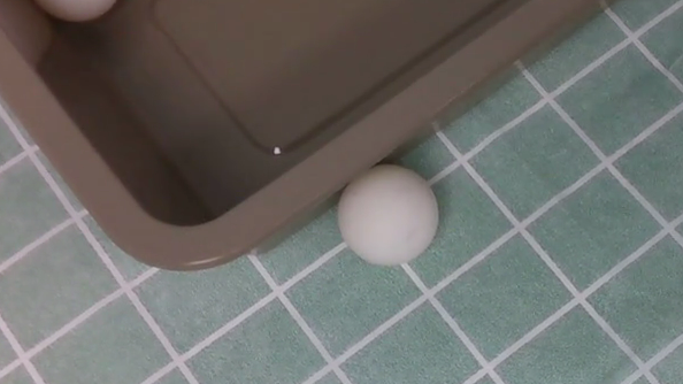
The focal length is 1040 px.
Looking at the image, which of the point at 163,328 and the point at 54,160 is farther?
the point at 163,328

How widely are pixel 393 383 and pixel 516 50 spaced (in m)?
0.14

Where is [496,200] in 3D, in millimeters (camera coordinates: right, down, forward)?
(65, 3, 434)

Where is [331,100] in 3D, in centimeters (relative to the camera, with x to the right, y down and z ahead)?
(-0.4, -4.0, 46.1)

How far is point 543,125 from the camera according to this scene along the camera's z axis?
44.5cm

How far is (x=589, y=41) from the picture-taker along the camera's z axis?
459 millimetres

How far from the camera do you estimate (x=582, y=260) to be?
0.42m

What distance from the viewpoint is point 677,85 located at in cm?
44.5

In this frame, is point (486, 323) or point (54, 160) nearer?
point (54, 160)

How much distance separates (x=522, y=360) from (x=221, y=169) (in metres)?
0.15

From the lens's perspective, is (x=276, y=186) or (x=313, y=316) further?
(x=313, y=316)

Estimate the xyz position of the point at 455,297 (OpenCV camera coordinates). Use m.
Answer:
(0.046, 0.043, 0.419)

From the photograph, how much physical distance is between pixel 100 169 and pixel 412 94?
106mm

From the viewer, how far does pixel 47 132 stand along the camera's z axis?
0.37m

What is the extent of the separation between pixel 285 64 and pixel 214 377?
142 millimetres

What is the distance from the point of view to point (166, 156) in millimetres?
457

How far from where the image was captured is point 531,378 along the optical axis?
15.81 inches

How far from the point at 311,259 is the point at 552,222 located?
102 mm

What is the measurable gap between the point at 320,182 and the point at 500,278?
109 mm

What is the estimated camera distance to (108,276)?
442 millimetres

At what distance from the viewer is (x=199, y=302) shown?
0.43m
